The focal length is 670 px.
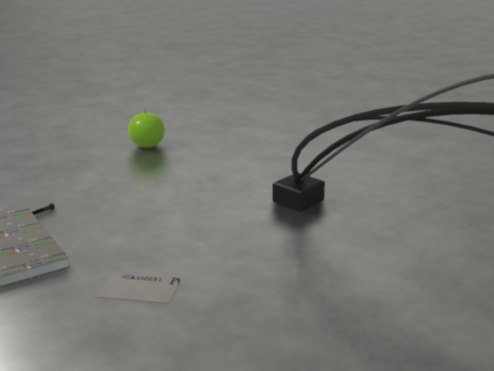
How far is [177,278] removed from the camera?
798mm

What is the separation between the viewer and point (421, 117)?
0.801m

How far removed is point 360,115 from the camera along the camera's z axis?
2.681 feet

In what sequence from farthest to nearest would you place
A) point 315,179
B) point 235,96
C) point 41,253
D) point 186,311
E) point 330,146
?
point 235,96 > point 315,179 > point 330,146 > point 41,253 > point 186,311

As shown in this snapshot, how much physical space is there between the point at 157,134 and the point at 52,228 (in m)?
0.330

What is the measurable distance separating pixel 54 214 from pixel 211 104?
0.588m

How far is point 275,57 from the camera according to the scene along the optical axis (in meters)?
1.906

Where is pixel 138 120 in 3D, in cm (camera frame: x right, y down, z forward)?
(-19.3, -11.6, 119.3)

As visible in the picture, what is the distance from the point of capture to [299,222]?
3.070 ft

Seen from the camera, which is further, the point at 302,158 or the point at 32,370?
the point at 302,158

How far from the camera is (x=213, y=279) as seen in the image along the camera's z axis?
79.7 cm

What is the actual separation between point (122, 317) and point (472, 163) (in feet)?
2.234

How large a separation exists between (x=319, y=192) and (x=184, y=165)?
0.880 feet

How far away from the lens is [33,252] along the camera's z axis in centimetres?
83.4

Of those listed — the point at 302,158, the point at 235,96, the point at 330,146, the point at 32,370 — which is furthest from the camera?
the point at 235,96

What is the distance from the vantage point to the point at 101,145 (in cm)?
123.6

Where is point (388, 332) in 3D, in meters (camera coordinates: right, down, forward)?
(0.147, 0.152, 0.696)

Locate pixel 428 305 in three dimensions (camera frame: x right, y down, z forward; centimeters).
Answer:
(20.0, 13.2, 74.1)

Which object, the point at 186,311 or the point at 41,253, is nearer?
the point at 186,311

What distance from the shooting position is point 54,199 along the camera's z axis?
1.014m

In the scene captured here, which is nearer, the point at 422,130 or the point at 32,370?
the point at 32,370

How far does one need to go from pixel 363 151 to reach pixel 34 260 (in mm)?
618

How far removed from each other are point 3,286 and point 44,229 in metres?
0.120
